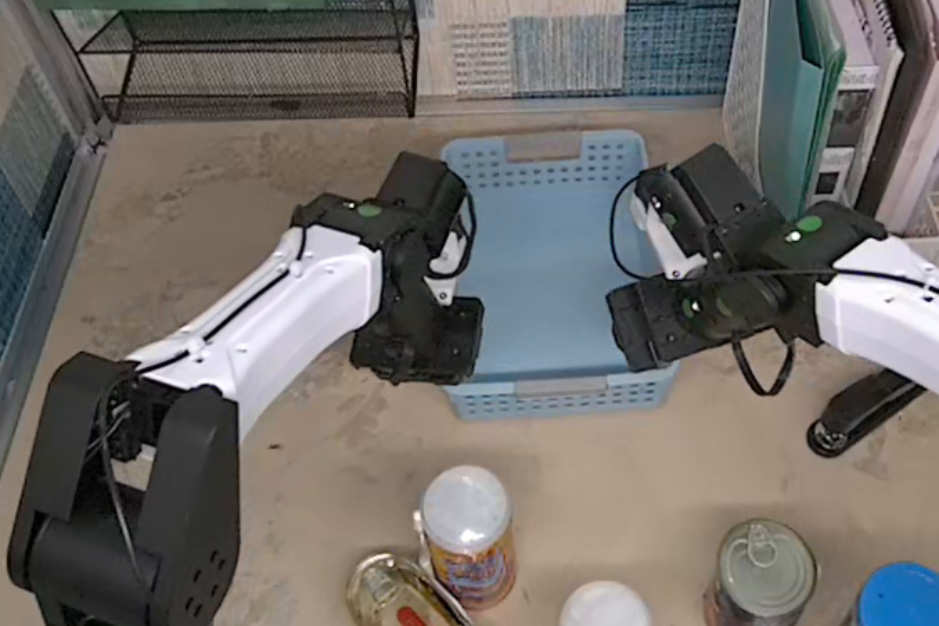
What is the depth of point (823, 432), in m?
0.946
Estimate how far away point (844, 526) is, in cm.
91.2
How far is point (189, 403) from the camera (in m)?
0.505
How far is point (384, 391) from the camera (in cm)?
100.0
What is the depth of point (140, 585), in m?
0.494
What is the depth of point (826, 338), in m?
0.635
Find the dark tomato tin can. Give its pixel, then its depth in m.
(766, 575), 0.784 m
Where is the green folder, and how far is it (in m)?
(802, 61), 0.831 m
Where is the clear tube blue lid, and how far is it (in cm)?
(907, 622), 66.2 cm
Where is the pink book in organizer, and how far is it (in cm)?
(936, 155), 99.3 cm
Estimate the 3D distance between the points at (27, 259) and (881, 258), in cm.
92.5
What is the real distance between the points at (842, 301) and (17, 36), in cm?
93.3
